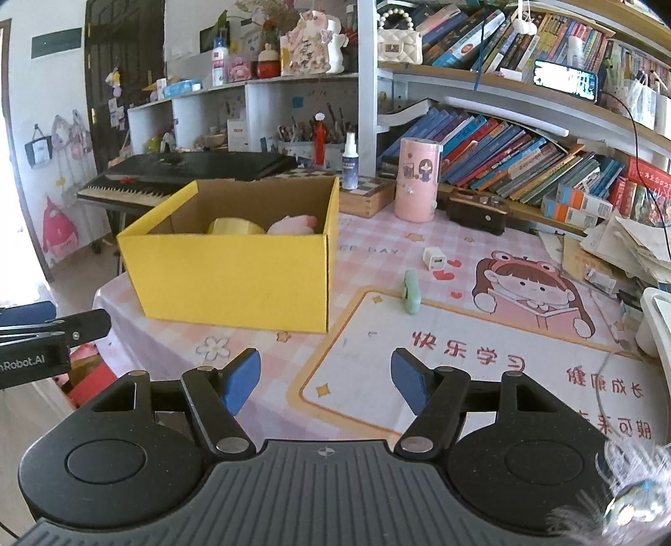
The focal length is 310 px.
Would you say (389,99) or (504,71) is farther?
(389,99)

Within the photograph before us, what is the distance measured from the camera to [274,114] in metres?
0.95

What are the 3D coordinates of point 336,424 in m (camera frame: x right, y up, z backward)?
(0.010, -0.122, -0.243)

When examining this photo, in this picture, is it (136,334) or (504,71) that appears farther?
(504,71)

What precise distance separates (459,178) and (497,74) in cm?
28.3

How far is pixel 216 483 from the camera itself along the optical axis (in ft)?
0.15

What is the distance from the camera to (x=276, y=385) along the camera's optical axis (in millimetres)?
278

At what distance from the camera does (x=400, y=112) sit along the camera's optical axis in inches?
25.19

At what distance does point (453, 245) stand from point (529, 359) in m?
0.28

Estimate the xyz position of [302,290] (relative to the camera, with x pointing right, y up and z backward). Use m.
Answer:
(-0.020, -0.011, -0.307)

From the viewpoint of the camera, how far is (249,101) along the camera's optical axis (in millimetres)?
836

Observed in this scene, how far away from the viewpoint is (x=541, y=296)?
1.271 ft

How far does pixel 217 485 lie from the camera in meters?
0.04

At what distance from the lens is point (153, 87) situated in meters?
1.04

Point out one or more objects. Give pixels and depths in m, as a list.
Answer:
- small white charger cube (435, 258): 0.440 m
- dark case (478, 210): 0.559 m
- pink plush toy (294, 225): 0.396 m
- chessboard box (365, 193): 0.602 m
- spray bottle (350, 162): 0.590 m
- pink cylinder (418, 185): 0.556 m

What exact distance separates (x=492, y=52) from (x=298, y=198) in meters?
0.58

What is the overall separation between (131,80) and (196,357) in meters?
1.91

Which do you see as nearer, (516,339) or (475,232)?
(516,339)
